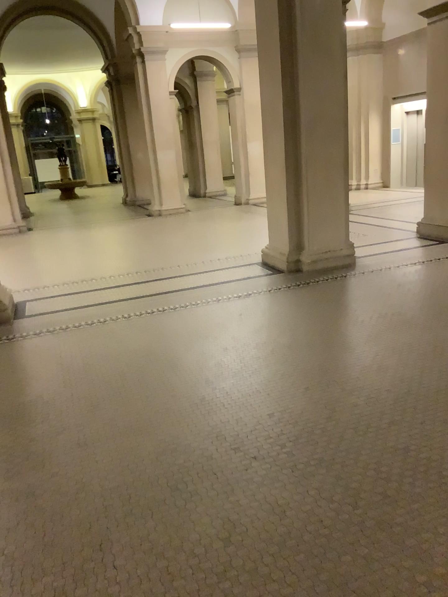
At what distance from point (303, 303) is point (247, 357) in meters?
1.34

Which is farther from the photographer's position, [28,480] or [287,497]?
[28,480]

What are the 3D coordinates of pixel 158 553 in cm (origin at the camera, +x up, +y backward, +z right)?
(-106, -201, -26)

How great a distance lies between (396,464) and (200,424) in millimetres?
1118

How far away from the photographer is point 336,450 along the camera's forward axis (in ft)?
8.52

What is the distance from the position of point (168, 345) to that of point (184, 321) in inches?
21.3

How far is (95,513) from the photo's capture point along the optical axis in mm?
2277

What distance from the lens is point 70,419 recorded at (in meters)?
3.14

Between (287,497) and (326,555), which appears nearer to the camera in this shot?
(326,555)

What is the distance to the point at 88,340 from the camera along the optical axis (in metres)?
4.47

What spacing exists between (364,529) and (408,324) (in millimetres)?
2431

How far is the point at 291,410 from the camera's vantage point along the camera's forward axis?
302cm

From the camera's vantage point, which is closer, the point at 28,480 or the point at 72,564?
the point at 72,564

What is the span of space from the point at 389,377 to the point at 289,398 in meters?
0.71

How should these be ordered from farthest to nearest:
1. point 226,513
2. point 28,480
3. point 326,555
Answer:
point 28,480
point 226,513
point 326,555

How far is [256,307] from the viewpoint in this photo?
4.91 m

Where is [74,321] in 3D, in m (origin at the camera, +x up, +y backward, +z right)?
(-0.29, -4.88, -1.46)

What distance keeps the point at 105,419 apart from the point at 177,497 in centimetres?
94

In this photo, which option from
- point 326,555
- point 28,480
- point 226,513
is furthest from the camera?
point 28,480

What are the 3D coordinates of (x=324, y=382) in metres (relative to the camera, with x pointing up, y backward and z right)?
(-0.61, -3.33, 0.68)

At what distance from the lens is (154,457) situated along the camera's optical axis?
2.66m

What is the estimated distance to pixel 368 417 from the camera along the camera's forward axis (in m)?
2.87

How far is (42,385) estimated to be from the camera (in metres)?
3.70
